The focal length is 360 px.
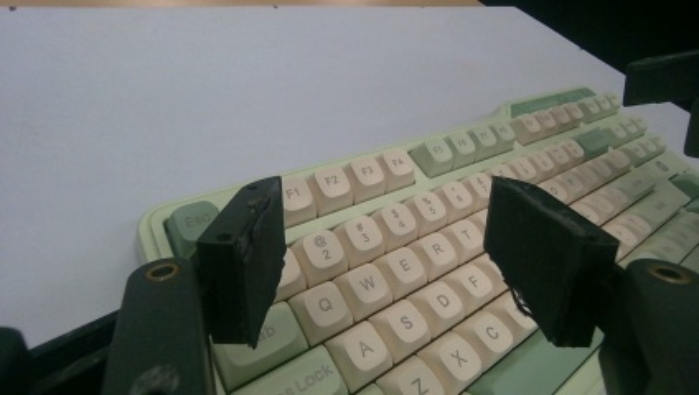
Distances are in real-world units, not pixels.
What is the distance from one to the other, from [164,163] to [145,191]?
21 mm

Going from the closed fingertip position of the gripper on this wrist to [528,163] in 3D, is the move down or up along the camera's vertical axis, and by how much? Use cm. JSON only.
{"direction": "up", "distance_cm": 2.1}

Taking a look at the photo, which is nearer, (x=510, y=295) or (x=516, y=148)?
(x=510, y=295)

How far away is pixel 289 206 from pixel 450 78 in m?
0.25

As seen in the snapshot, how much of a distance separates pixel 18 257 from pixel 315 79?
0.678ft

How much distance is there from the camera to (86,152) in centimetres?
18.1

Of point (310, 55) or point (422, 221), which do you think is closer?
point (422, 221)

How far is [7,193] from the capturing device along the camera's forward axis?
15.7cm

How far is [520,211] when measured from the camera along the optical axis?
76mm

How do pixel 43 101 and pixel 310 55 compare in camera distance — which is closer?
pixel 43 101

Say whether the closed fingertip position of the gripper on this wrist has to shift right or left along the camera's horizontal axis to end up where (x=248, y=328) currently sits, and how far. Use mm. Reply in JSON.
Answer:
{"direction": "left", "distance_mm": 31}

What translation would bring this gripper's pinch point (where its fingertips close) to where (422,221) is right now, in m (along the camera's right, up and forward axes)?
(0.023, -0.009, 0.047)

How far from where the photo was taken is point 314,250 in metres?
0.13

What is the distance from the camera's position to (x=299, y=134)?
22.9 cm

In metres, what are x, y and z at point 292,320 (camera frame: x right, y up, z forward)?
(-0.019, -0.040, 0.117)

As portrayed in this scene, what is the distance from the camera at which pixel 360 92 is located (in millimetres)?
279

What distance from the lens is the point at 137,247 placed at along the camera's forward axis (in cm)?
15.5

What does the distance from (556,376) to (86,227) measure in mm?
200

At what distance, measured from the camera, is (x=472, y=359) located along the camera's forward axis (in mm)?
124

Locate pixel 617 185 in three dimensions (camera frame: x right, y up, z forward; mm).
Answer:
(168, 8, 222)

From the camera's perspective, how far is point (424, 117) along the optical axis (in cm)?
27.7

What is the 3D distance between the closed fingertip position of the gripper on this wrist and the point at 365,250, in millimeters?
34

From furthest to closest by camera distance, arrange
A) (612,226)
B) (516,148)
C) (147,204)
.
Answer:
1. (516,148)
2. (612,226)
3. (147,204)

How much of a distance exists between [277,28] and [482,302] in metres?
0.28

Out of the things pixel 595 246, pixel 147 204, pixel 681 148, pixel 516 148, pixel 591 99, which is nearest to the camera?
pixel 595 246

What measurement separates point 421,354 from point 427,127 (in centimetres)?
18.5

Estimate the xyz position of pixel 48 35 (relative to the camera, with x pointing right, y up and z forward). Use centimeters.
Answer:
(-20.1, 10.9, 23.7)
